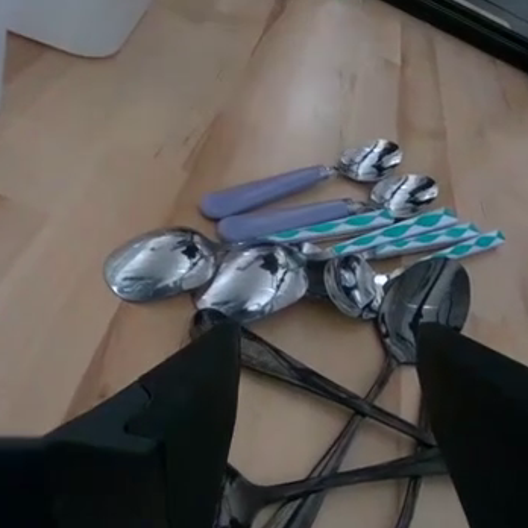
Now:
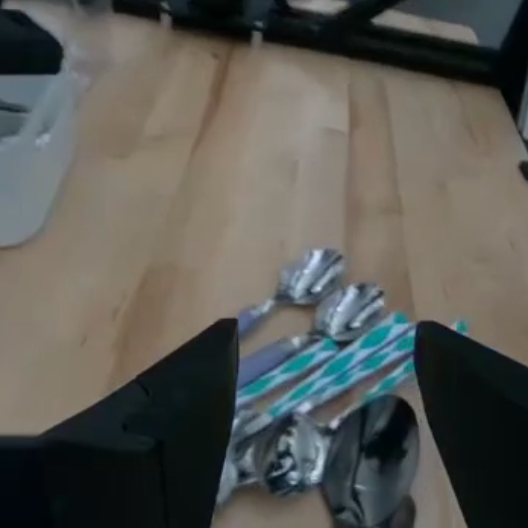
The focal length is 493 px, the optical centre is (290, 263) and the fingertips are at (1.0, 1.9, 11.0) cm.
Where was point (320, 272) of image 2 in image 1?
[384, 158]
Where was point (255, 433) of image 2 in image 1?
[323, 260]
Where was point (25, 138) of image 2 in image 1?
out of view
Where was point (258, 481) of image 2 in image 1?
[324, 296]
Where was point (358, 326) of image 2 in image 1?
[421, 201]
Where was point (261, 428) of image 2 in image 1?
[328, 258]
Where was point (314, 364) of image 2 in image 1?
[375, 225]
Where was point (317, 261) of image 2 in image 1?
[381, 149]
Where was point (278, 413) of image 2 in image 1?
[342, 252]
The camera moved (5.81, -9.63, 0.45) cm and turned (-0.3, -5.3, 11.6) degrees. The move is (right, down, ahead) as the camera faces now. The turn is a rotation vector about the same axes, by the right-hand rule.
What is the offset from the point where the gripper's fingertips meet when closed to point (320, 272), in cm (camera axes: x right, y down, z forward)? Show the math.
In image 1: (384, 158)
Lens distortion: small
Without the rotation = (384, 158) rotated by (0.3, 5.3, -11.6) degrees = (408, 131)
Shift in y = 131 - 272 = -141 px
Pixels from centre = 131 - 263 = -132 px
Depth = (focal length * move down - pixels from centre * move ahead) / shift = (493 * (-9.63) - (-132) * 0.45) / (-141) = (-4747.59 - (-59.4)) / (-141) = -4688.19 / (-141) = 33.2 cm
Right of the camera = (x - centre x) * depth / focal length = (320 - 290) * 33.2 / 493 = 2.0 cm
Down from the camera = (y - centre y) * depth / focal length = (272 - 263) * 33.2 / 493 = 0.6 cm
From the fingertips = (right, down, depth) - fingertips = (2.0, 0.6, 33.2) - (1.0, 1.9, 11.0) = (1.0, -1.3, 22.2) cm
Would the fingertips close on that exact spot? no
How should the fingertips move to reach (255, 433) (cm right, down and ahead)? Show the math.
In image 1: (323, 260)
Lens distortion: small
Without the rotation = (323, 260) rotated by (0.3, 5.3, -11.6) degrees = (367, 246)
Shift in y = 246 - 433 = -187 px
Pixels from centre = 246 - 263 = -17 px
Depth = (focal length * move down - pixels from centre * move ahead) / shift = (493 * (-9.63) - (-17) * 0.45) / (-187) = (-4747.59 - (-7.65)) / (-187) = -4739.94 / (-187) = 25.3 cm
Right of the camera = (x - centre x) * depth / focal length = (255 - 290) * 25.3 / 493 = -1.8 cm
Down from the camera = (y - centre y) * depth / focal length = (433 - 263) * 25.3 / 493 = 8.7 cm
From the fingertips = (right, down, depth) - fingertips = (-1.8, 8.7, 25.3) - (1.0, 1.9, 11.0) = (-2.8, 6.8, 14.3) cm
Would the fingertips close on that exact spot? no
